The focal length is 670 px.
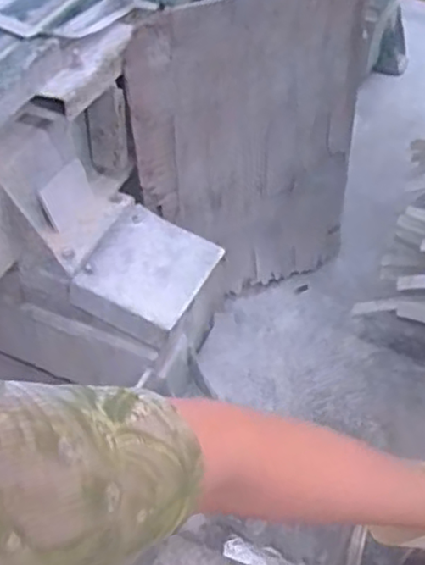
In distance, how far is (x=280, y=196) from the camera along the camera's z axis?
1.768m

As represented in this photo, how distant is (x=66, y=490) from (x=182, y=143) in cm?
137.4

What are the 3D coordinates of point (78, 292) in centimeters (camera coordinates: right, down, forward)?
(-26.8, 2.1, 132.4)

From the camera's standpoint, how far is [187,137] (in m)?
1.555

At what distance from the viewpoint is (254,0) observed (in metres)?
1.381

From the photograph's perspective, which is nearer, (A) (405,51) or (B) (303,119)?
(B) (303,119)

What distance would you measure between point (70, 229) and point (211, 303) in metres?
0.501

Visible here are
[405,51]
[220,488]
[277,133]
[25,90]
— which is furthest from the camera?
[405,51]

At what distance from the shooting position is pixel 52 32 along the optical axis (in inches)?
49.07

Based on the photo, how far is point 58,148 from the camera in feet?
4.414

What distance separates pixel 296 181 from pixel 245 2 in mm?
514

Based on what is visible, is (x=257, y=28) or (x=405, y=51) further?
(x=405, y=51)

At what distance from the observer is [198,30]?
1364 millimetres

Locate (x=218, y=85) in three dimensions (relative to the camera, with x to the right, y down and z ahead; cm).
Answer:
(1.2, -42.7, 148.7)

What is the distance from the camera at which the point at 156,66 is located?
1373 mm

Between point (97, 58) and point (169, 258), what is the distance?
0.415 metres

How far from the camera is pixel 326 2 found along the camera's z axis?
147.4 cm

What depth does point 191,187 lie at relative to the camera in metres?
1.645

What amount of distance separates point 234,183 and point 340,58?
376mm

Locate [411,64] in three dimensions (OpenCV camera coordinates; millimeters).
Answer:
(790, -864, 2759)

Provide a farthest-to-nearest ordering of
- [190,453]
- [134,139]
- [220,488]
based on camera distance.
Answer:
[134,139] → [220,488] → [190,453]

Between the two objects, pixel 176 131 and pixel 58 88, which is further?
pixel 176 131

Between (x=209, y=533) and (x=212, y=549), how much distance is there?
3.5 cm
